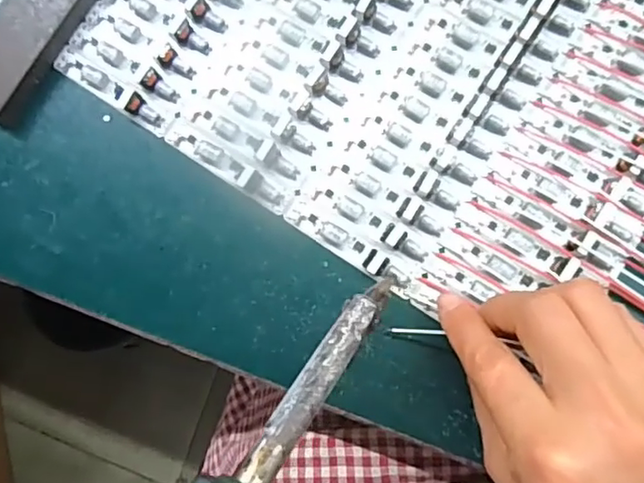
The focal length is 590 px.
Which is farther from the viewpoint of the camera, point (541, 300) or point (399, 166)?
point (399, 166)

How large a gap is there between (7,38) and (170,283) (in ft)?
0.492

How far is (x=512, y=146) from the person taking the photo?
0.293 meters

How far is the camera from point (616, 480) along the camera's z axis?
0.647 ft

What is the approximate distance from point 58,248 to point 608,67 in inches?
11.48

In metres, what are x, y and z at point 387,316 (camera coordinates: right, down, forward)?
(0.031, 0.036, 0.291)

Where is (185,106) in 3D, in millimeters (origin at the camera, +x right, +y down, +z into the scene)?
(-72, -70, 299)

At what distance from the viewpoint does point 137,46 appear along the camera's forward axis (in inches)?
11.79

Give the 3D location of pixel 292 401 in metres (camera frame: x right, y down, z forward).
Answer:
(-0.011, 0.055, 0.204)

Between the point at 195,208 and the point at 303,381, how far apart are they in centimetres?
12.4

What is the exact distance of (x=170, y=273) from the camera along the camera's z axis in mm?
295

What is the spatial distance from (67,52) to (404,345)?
23.3 centimetres

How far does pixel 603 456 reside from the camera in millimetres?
195

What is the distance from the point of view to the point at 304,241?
291 mm

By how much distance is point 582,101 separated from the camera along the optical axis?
0.291 m

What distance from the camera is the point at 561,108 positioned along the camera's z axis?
29.3cm

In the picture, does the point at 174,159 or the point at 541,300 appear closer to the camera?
the point at 541,300

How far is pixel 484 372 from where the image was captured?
9.04 inches

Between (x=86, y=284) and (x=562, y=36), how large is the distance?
0.271 metres
